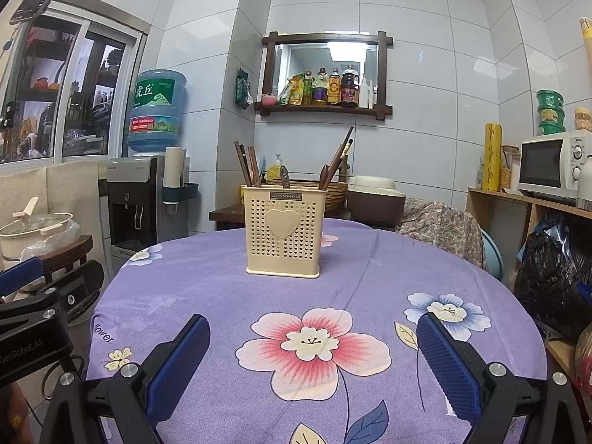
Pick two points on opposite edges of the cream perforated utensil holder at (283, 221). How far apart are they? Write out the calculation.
Real span: about 13.0 cm
Edges: (246, 228), (321, 233)
Span in pixels = sqrt((321 - 246)^2 + (233 - 228)^2) = 75 px
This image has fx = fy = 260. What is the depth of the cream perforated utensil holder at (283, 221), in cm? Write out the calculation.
Depth = focal length * real span / span in pixels = 260 * 13.0 / 75 = 45.1 cm
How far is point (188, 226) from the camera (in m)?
1.189
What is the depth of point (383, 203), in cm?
92.2
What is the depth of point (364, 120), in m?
1.307
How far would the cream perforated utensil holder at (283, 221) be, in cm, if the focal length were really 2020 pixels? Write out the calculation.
Depth = focal length * real span / span in pixels = 2020 * 13.0 / 75 = 350.1 cm
